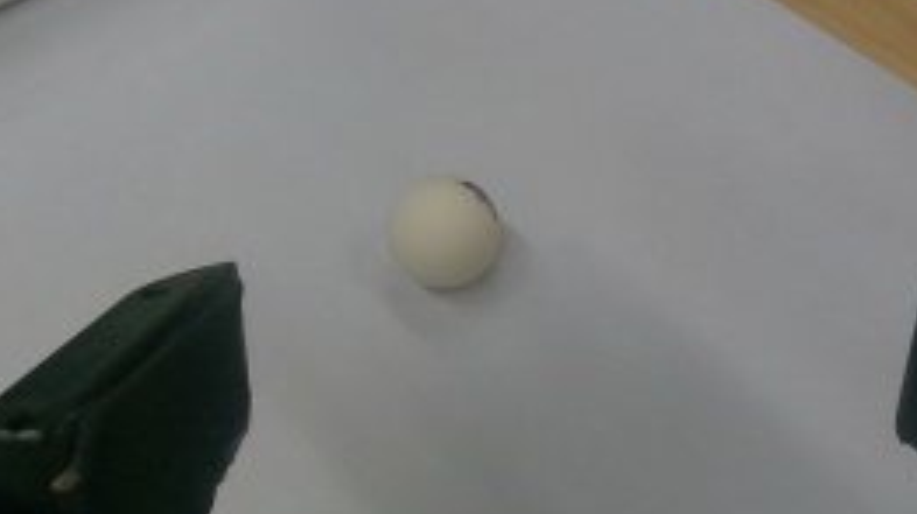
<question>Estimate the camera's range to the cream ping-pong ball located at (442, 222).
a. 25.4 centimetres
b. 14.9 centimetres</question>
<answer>a</answer>
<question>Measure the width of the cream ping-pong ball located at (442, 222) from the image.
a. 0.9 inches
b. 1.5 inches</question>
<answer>b</answer>
